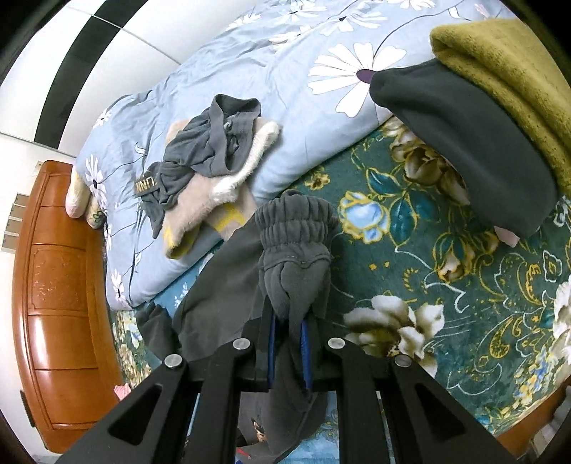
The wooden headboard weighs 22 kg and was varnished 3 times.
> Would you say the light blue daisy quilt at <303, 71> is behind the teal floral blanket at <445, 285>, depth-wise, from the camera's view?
Yes
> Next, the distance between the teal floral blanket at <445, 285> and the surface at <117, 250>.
889mm
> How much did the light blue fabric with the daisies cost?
The photo can't show what the daisy fabric cost.
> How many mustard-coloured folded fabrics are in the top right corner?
There is one mustard-coloured folded fabric in the top right corner.
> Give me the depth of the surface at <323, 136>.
304mm
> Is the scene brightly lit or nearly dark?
Brightly lit
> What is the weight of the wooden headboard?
22 kg
